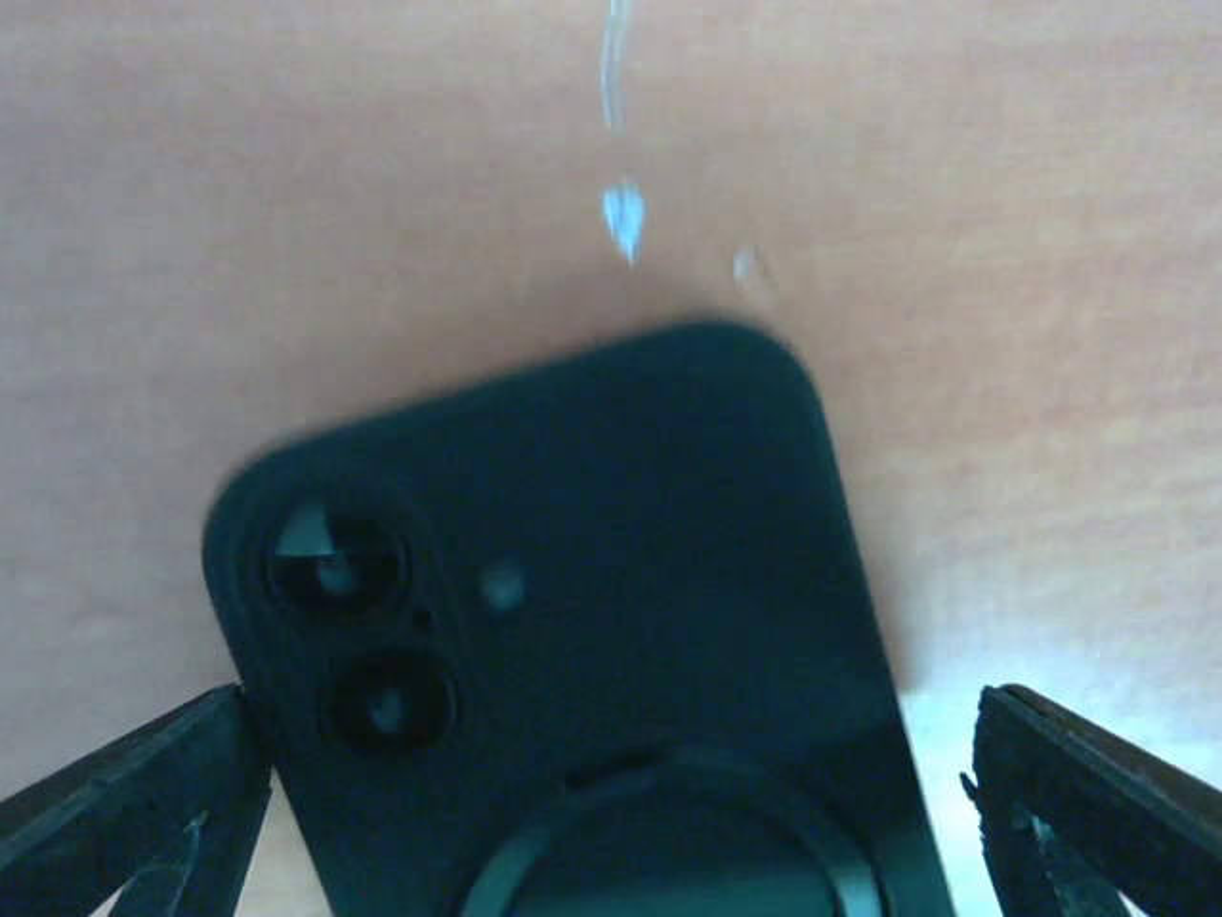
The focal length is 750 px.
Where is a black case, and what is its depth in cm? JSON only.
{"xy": [634, 600], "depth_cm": 8.8}
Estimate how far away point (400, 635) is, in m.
0.086
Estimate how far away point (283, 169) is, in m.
0.090
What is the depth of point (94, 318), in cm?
8.9
